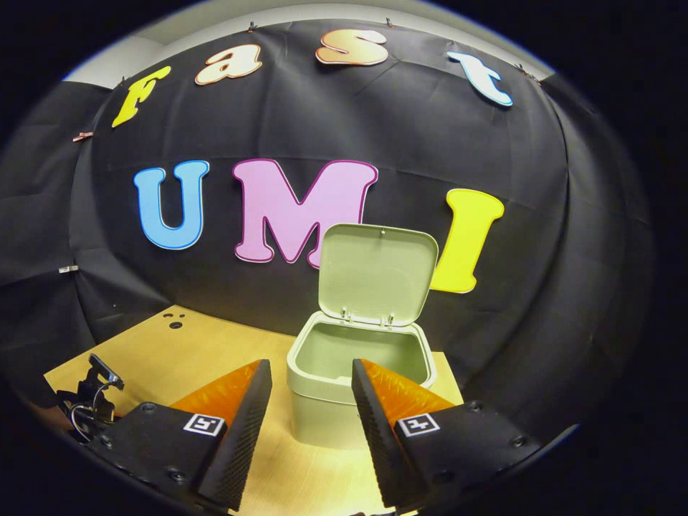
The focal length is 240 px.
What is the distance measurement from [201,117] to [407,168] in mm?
558

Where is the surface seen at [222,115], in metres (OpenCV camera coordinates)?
(-0.295, -0.434, 0.425)

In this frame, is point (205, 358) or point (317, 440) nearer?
point (317, 440)

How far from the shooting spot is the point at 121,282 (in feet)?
2.016

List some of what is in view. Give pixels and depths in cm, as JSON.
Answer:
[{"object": "open-lidded bin", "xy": [322, 418], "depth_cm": 25.7}]

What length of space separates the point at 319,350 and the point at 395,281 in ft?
0.759

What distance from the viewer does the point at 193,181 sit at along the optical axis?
1.591ft

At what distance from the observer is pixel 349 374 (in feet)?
1.523

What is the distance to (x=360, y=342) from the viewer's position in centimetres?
42.9

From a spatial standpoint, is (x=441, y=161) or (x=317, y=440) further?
(x=441, y=161)

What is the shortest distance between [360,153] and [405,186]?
0.129 metres

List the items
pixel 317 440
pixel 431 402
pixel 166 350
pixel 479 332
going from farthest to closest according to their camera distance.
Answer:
pixel 479 332 → pixel 166 350 → pixel 317 440 → pixel 431 402

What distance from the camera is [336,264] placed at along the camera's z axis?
14.86 inches

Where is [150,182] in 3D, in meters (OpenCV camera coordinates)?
(-0.555, -0.269, 0.464)

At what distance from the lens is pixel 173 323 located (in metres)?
0.650

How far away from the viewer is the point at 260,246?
56.1 cm

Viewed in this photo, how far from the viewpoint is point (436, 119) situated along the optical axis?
415 millimetres

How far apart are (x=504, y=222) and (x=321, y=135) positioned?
503 millimetres
